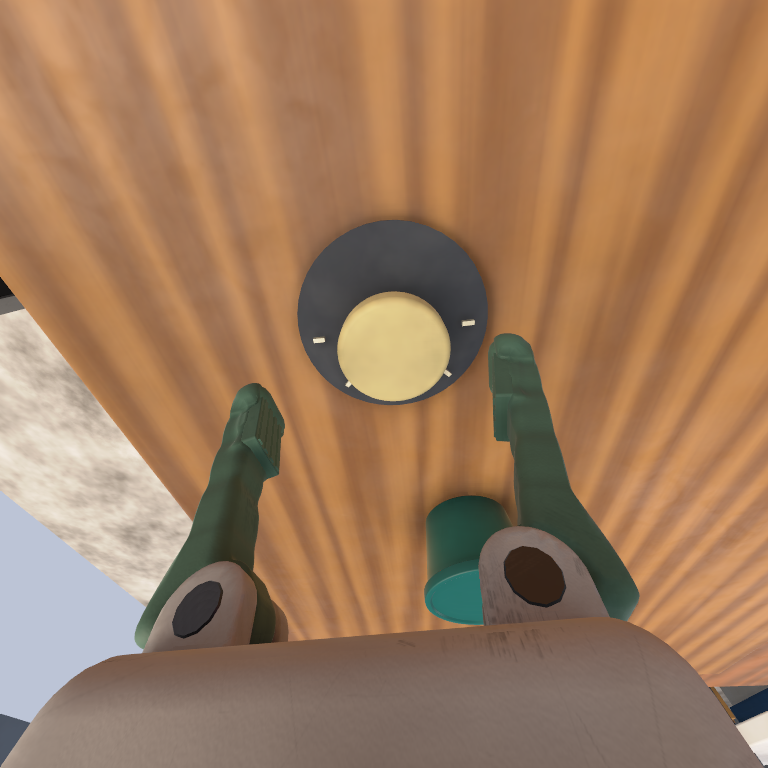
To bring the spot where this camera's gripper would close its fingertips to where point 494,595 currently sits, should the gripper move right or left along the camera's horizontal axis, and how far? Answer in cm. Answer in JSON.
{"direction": "right", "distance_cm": 2.1}

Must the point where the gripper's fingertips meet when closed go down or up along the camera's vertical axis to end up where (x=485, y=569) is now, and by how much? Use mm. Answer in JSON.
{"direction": "down", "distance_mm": 33}

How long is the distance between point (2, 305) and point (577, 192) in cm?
94.9

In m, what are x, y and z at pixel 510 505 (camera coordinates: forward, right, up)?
(0.320, 0.143, -0.137)

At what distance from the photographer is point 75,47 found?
138 mm

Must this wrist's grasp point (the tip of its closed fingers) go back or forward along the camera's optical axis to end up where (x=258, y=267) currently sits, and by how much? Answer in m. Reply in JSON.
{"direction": "forward", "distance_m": 0.055}

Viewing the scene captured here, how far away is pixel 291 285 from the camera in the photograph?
0.644 feet

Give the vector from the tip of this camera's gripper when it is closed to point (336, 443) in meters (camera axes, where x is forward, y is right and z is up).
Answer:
(0.136, -0.043, -0.057)

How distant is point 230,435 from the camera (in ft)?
0.36

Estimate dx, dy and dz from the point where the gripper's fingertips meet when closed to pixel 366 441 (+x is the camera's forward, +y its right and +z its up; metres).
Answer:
(0.135, -0.014, -0.055)

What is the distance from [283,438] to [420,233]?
0.21 metres

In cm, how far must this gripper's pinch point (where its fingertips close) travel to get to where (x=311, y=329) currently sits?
8.8

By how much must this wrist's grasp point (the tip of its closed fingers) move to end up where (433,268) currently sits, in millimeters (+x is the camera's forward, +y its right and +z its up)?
(41, 34, 73)

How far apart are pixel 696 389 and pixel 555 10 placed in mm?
278

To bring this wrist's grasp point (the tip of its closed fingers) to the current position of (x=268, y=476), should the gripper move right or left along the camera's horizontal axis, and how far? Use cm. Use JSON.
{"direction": "left", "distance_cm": 4.3}

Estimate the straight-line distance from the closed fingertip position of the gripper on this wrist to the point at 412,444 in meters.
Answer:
0.15

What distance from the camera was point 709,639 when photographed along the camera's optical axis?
0.52 m

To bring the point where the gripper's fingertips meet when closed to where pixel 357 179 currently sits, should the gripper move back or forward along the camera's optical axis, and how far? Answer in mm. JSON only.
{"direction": "forward", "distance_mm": 29}

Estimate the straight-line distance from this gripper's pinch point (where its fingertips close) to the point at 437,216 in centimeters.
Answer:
11.6

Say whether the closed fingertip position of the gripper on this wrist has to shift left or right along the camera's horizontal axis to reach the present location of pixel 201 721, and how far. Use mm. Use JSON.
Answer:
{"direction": "left", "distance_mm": 19}
